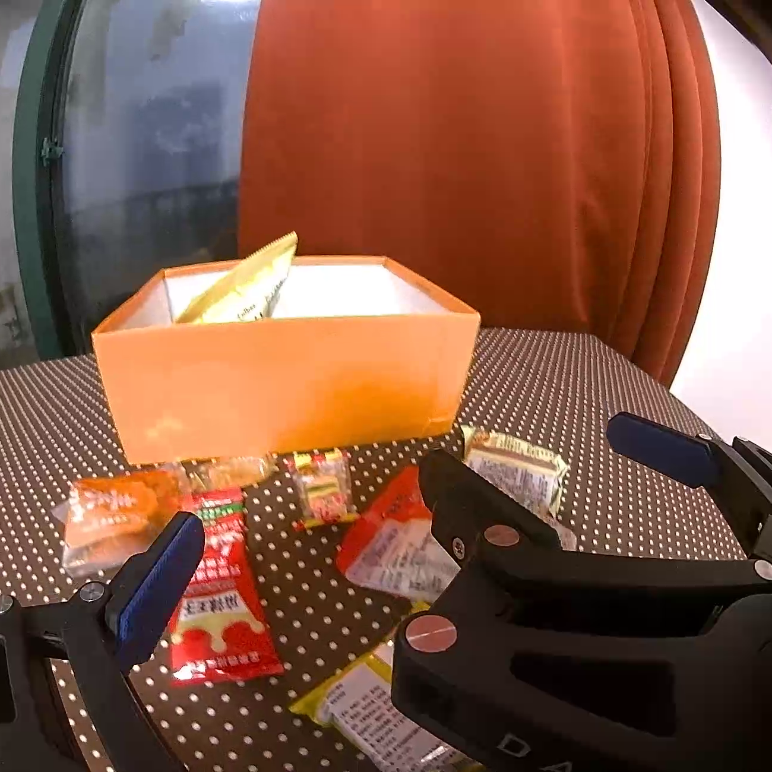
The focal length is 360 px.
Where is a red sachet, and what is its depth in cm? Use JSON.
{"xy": [218, 599], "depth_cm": 15.8}
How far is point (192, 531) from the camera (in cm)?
9.4
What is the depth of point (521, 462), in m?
0.238
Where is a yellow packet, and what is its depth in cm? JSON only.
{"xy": [367, 712], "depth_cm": 10.4}
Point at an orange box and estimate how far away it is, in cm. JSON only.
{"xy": [284, 386], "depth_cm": 24.0}
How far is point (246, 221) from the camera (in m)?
0.392
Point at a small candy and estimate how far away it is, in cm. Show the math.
Position in the image: (322, 489)
Edges: (299, 491), (350, 482)
Size in pixels = sqrt((350 - 299)**2 + (491 - 482)**2) = 52 px
Real size ~ 3.3 cm
Distance = focal length * real size / size in pixels = 360 * 3.3 / 52 = 22.8 cm
